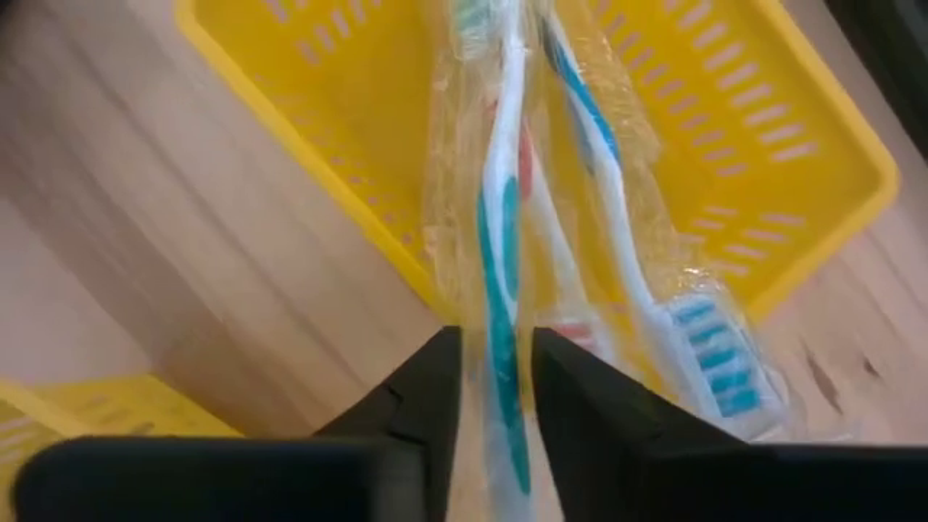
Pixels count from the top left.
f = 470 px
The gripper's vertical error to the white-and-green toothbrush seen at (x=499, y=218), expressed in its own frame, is 3 centimetres up.
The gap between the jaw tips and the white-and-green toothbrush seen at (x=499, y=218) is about 3 centimetres.
